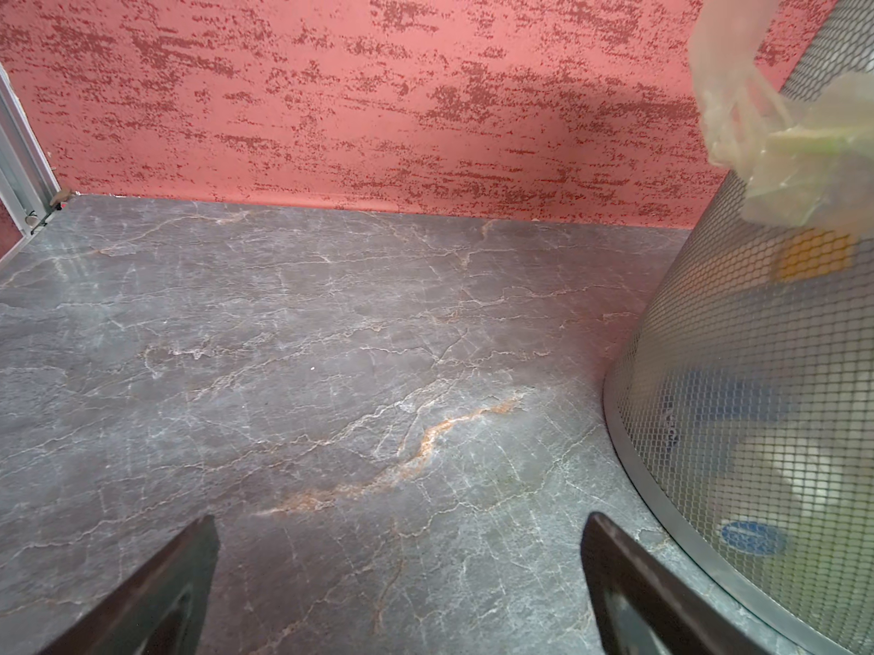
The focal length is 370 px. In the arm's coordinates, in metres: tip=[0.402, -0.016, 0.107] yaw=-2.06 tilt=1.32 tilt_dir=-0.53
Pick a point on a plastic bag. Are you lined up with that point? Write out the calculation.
Plastic bag: at (830, 158)
Spot straight below the gripper: (370, 629)
Error right in the image: about 0.128 m
Error up in the image: about 0.079 m
Image right, in the arm's axes = (cos(yaw), sin(yaw)) = (cos(-2.06), sin(-2.06)) = (-0.470, -0.883)
Image up, in the arm's axes = (-sin(yaw), cos(yaw)) = (0.883, -0.470)
Move = error right * image right + error up * image up = 0.128 * (-0.470, -0.883) + 0.079 * (0.883, -0.470) = (0.010, -0.150) m
New position = tip + move = (0.402, -0.016) + (0.010, -0.150) = (0.412, -0.166) m
Distance to move = sqrt(0.010^2 + (-0.150)^2) = 0.150 m
Lined up (within 0.02 m)? 0.150 >= 0.02, so no
